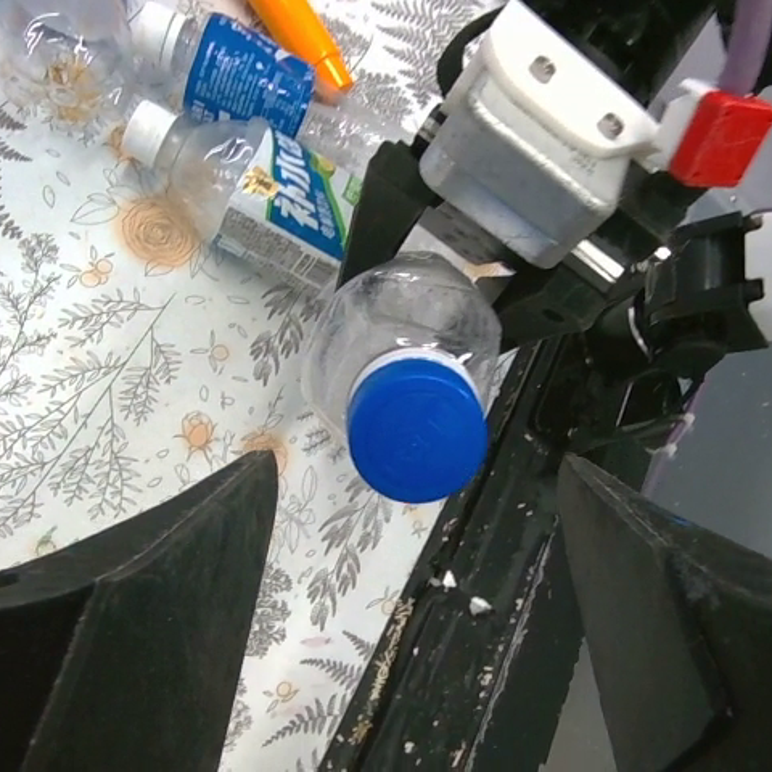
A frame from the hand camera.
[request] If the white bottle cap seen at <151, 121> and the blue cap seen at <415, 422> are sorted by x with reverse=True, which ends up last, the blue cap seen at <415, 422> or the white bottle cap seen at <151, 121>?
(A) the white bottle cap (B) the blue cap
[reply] (A) the white bottle cap
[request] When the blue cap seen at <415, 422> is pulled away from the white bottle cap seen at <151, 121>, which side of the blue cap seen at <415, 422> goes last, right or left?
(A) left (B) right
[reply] (A) left
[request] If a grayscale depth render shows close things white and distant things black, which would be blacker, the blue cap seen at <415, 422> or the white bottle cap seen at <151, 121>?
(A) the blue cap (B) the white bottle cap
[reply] (B) the white bottle cap
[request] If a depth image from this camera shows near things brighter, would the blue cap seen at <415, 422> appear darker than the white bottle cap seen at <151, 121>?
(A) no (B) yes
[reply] (A) no
